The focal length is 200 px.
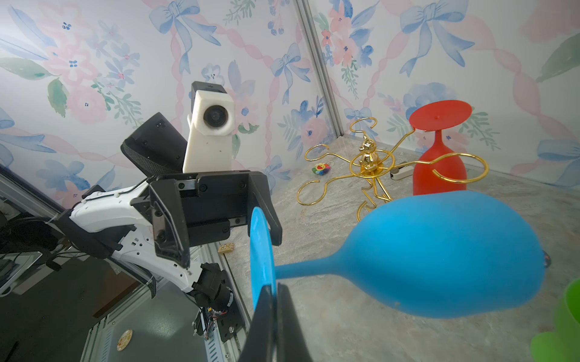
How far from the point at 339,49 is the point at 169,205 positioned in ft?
2.620

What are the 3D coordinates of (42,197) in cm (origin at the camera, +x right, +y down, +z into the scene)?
(-64.8, 4.2, 56.6)

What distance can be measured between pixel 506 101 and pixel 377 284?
0.605 metres

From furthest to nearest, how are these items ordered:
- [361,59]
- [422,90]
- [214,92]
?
1. [361,59]
2. [422,90]
3. [214,92]

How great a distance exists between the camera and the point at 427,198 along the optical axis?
5.32 inches

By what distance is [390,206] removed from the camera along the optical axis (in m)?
0.135

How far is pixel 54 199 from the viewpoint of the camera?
1.915ft

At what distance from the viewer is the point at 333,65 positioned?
79.2 cm

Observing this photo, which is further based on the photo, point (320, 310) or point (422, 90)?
point (422, 90)

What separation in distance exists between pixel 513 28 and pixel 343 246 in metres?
0.572

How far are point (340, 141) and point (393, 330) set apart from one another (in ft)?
2.281

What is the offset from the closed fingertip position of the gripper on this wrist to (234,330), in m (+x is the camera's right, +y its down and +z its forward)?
(-0.102, 0.316, 0.435)

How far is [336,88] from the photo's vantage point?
0.856 m

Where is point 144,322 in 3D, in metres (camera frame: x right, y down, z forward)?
(-0.439, 0.449, 0.688)

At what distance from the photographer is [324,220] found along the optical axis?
2.155ft

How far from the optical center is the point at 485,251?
111 millimetres

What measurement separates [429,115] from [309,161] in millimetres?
619

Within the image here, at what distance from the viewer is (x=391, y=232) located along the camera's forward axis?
0.121 meters

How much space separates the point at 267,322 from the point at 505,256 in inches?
5.33

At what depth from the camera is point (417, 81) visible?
1.892 feet

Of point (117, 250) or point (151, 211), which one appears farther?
point (117, 250)

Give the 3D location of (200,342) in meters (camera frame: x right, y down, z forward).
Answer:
(-0.201, 0.412, 0.552)

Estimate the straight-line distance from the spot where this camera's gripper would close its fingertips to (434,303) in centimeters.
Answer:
9.1

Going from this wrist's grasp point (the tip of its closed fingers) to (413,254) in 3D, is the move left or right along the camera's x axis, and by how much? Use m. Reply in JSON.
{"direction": "right", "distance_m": 0.079}

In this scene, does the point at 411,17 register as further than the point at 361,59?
No

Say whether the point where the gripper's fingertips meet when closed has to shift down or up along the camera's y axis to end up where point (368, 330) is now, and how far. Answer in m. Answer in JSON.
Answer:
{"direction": "down", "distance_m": 0.236}

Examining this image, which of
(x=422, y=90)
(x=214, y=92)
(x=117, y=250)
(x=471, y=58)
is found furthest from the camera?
(x=422, y=90)
